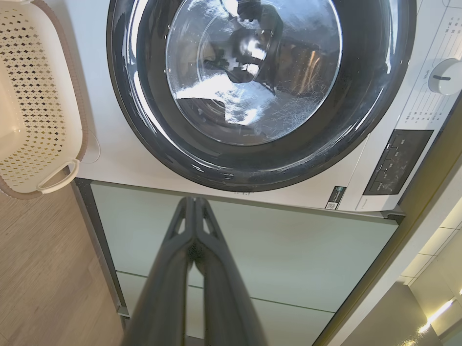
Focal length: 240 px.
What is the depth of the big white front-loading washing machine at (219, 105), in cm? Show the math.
Real size ≈ 69.7 cm
Edge pixels: (90, 105), (453, 105)
Size in pixels = 453 - 90 = 363 px
Depth = focal length * real size / size in pixels = 240 * 69.7 / 363 = 46.1 cm
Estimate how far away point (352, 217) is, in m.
0.547
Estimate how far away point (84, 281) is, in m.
0.829
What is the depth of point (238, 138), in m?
0.488
